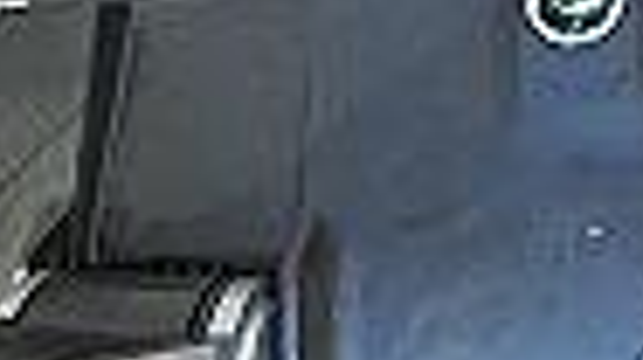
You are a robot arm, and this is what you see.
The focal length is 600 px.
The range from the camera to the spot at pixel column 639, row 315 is 14.6 inches.
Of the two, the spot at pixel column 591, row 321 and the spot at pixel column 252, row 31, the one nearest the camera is the spot at pixel column 591, row 321.
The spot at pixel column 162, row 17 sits 21.5 inches from the camera.
